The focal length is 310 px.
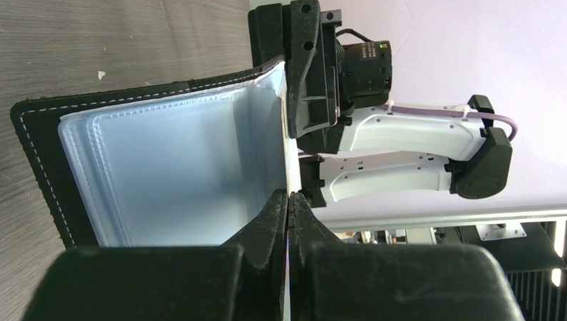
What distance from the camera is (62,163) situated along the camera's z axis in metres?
0.116

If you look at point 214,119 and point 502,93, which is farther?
point 502,93

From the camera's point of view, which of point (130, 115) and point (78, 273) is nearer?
point (78, 273)

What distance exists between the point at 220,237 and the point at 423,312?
5.08 inches

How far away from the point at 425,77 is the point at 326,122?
22.85 inches

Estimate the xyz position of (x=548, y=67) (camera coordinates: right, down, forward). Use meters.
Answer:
(0.587, -0.206, 0.663)

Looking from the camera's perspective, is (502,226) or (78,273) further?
(502,226)

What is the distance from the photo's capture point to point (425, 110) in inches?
15.20

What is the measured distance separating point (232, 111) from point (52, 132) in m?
0.065

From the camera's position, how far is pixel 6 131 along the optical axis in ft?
0.679

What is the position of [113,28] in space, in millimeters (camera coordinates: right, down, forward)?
(-167, -130, 307)

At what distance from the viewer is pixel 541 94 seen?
0.684 m

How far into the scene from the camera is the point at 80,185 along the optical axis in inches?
4.76

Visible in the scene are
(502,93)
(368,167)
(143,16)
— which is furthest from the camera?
(502,93)

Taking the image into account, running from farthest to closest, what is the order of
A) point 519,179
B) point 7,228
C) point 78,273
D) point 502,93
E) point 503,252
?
point 503,252, point 519,179, point 502,93, point 7,228, point 78,273

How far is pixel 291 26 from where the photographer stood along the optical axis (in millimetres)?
235

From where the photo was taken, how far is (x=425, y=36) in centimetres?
69.0

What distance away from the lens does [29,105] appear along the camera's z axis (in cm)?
10.7

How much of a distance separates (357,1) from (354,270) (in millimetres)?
773

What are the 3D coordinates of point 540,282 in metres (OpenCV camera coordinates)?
(3.113, 1.476, 3.635)

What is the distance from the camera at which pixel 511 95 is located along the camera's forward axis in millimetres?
696

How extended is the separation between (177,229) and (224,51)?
18.85 inches

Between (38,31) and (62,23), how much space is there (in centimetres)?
2.5
